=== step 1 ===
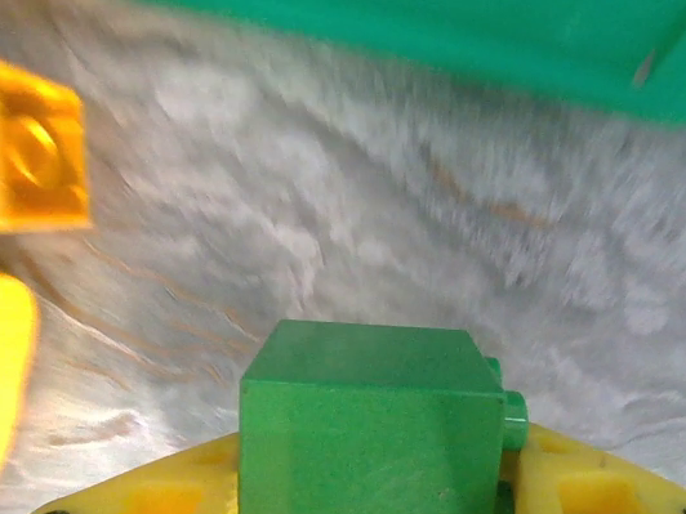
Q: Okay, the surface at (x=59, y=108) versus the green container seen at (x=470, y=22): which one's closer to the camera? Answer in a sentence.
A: Of the surface at (x=59, y=108) and the green container seen at (x=470, y=22), the one in front from the camera's view is the green container seen at (x=470, y=22).
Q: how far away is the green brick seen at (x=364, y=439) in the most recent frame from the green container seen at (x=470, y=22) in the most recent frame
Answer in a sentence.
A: distance from the green container seen at (x=470, y=22) in the most recent frame to the green brick seen at (x=364, y=439) in the most recent frame is roughly 72 millimeters
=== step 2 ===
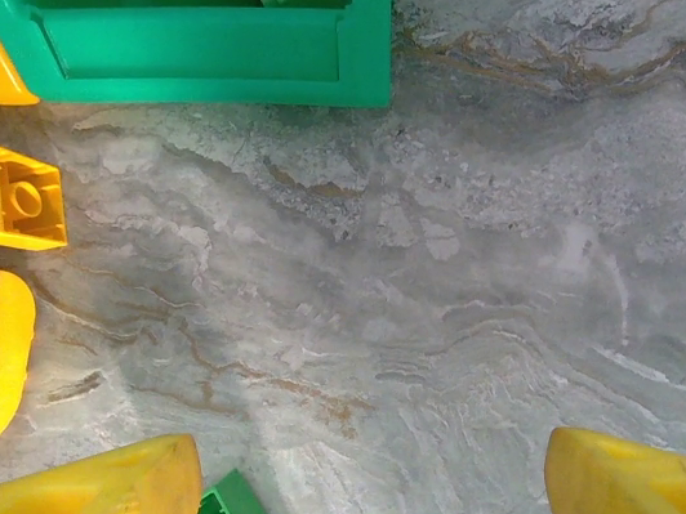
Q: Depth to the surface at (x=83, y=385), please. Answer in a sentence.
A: Judging by eye, the surface at (x=83, y=385) is 196 millimeters from the camera.
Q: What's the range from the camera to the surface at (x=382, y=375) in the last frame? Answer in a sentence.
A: In camera coordinates, the surface at (x=382, y=375) in the last frame has a depth of 177 millimeters.
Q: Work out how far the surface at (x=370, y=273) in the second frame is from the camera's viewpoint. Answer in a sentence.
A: The surface at (x=370, y=273) in the second frame is at a depth of 181 millimeters.
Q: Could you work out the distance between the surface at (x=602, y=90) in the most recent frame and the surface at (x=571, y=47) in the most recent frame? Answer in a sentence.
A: The distance separating the surface at (x=602, y=90) in the most recent frame and the surface at (x=571, y=47) in the most recent frame is roughly 19 millimeters.
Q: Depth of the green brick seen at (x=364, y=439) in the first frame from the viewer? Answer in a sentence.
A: The camera depth at the green brick seen at (x=364, y=439) in the first frame is 71 millimeters.
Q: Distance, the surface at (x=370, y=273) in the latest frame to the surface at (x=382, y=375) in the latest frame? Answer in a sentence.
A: Going straight from the surface at (x=370, y=273) in the latest frame to the surface at (x=382, y=375) in the latest frame covers 36 millimeters.
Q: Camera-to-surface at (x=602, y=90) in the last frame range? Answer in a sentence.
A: The camera is separated from the surface at (x=602, y=90) in the last frame by 173 millimeters.
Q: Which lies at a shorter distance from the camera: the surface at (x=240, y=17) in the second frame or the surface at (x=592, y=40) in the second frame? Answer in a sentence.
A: Measured from the camera, the closer of the surface at (x=240, y=17) in the second frame and the surface at (x=592, y=40) in the second frame is the surface at (x=240, y=17) in the second frame.
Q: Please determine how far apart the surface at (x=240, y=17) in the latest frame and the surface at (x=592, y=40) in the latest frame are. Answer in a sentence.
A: The straight-line distance between the surface at (x=240, y=17) in the latest frame and the surface at (x=592, y=40) in the latest frame is 122 millimeters.
